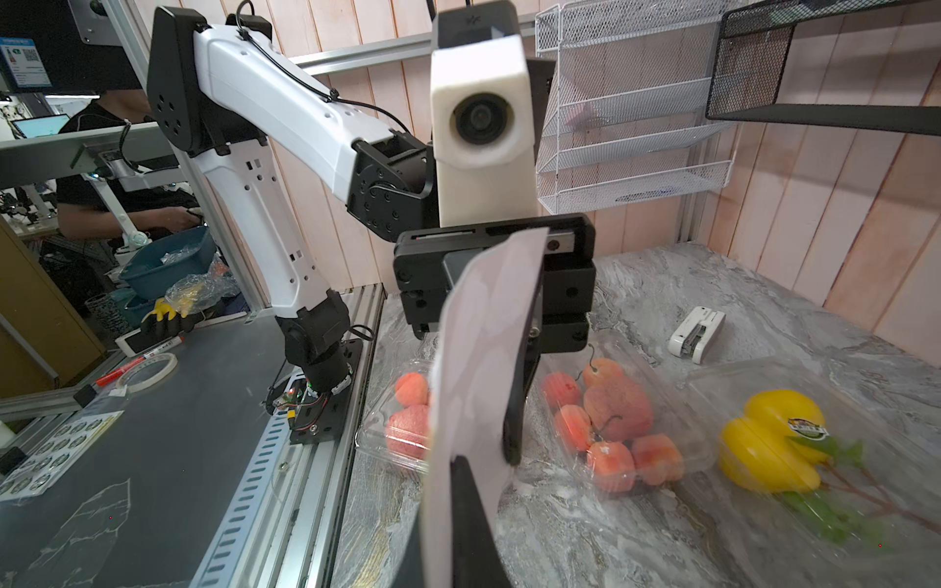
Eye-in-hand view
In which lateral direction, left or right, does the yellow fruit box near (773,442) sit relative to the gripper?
With respect to the fingers, the yellow fruit box near (773,442) is located on the right.

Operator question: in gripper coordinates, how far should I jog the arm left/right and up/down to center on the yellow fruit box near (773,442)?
In gripper coordinates, pointing the fingers straight at the yellow fruit box near (773,442) calls for a shift of 27.9 cm right and 15.1 cm down.

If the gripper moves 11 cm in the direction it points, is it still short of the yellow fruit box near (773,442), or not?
yes

